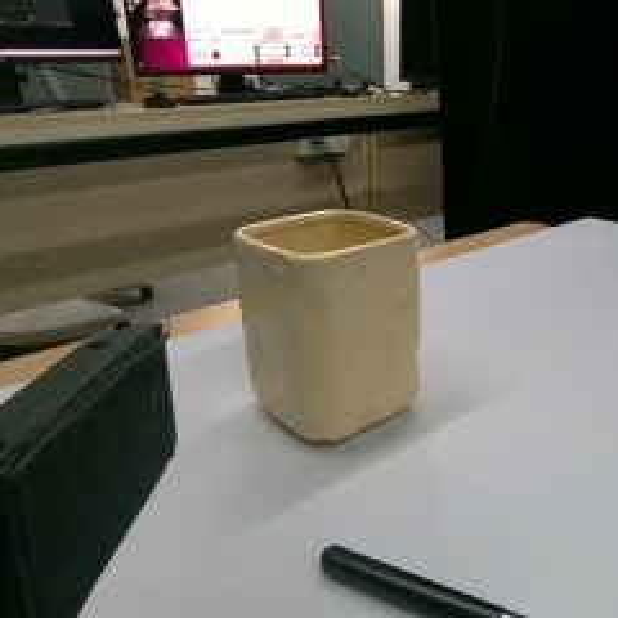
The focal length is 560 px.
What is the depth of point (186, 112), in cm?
134.3
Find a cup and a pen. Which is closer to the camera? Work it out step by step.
Cup: at (325, 261), depth ≈ 25.7 cm
Pen: at (426, 593), depth ≈ 20.5 cm
Compare the depths: 20.5 < 25.7
Closer: pen
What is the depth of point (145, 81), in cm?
178.6
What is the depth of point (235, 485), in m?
0.28
